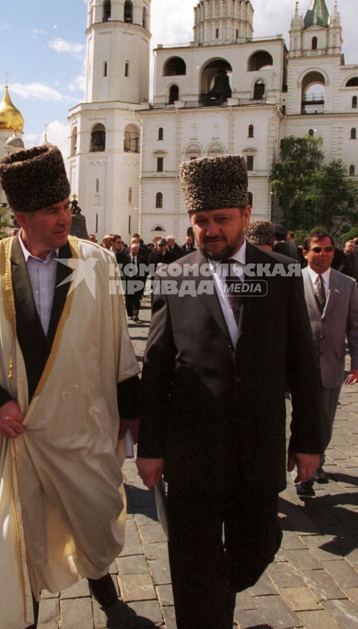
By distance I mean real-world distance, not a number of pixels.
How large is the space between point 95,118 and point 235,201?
1880 inches

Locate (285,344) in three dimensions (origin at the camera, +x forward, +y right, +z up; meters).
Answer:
(2.37, 0.43, -0.12)

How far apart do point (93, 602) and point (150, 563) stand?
47 cm

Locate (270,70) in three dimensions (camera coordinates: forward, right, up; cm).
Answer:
(4583, 726, 1941)

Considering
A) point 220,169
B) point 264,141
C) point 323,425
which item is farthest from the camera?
point 264,141

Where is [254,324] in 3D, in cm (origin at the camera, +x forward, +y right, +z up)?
(227, 29, -4)

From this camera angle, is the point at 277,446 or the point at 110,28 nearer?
the point at 277,446

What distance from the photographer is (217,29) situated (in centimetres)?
4731

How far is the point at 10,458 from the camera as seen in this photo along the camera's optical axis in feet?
7.90

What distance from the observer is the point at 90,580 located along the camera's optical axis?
2842mm

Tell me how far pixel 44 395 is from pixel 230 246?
95 cm

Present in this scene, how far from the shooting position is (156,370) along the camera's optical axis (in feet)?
7.69

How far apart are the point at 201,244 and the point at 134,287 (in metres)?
11.6

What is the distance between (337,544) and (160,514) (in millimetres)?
1602

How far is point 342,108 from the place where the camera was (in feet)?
152

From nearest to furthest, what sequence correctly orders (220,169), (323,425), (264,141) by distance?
(220,169) → (323,425) → (264,141)

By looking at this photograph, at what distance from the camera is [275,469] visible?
2.30m

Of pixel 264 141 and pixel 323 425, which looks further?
pixel 264 141

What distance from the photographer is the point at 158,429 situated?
2347 mm

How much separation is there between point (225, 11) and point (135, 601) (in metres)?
51.5

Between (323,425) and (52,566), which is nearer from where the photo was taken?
(52,566)

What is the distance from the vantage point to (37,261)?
2554 mm

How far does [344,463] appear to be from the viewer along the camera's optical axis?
16.6ft
